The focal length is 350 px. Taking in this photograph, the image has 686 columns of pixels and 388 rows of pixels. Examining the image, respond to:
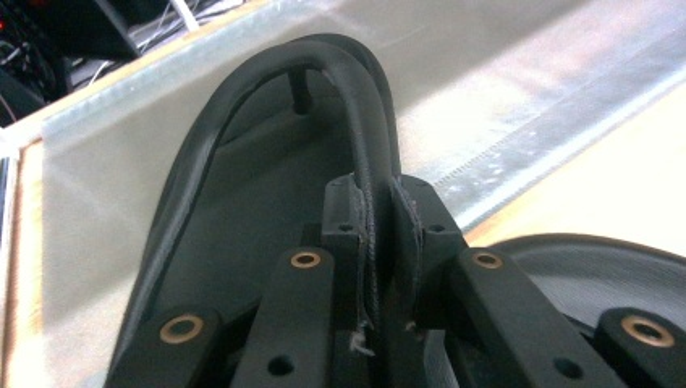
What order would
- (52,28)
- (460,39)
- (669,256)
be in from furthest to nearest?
1. (52,28)
2. (460,39)
3. (669,256)

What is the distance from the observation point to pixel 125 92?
11.31 inches

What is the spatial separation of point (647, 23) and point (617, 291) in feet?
0.630

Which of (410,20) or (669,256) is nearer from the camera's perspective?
(669,256)

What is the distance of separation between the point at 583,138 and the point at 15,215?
1.123 ft

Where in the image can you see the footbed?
(259, 186)

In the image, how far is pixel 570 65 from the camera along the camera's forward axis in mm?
197

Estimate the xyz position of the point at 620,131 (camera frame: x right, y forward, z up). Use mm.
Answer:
(135, 170, 31)

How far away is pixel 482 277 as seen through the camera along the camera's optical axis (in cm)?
6.7

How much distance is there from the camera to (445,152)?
7.19 inches

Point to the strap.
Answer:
[356,104]

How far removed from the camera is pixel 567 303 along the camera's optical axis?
0.326 ft

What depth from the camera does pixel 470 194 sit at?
16.5 cm

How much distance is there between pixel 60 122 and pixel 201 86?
4.93 inches

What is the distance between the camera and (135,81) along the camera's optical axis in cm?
29.3

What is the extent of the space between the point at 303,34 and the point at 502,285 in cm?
26.3

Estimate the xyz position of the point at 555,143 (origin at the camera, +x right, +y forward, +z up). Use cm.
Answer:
(10.4, 17.1, 2.5)

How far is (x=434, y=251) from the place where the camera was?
7.8 centimetres

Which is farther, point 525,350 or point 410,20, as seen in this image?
point 410,20
